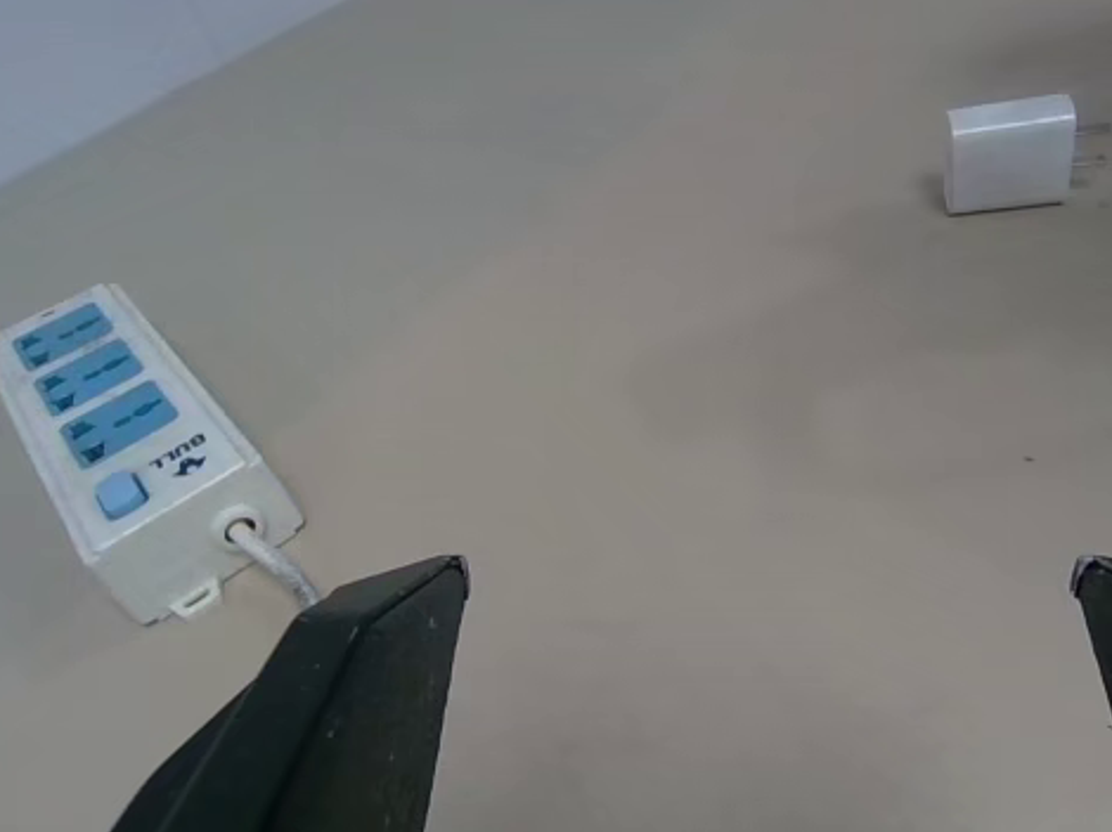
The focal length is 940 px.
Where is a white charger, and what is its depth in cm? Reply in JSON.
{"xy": [1006, 145], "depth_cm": 33.1}
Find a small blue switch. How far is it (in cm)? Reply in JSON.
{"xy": [119, 492], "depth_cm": 26.9}
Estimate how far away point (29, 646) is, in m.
0.29
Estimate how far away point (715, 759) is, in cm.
21.6
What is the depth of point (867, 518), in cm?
26.2
